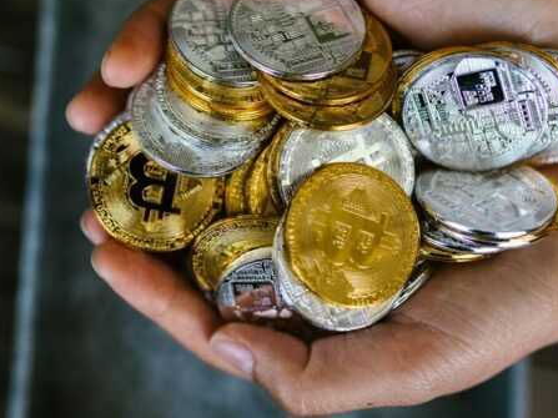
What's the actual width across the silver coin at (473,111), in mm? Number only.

40

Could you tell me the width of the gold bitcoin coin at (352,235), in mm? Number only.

38

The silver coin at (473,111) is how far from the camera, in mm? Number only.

328

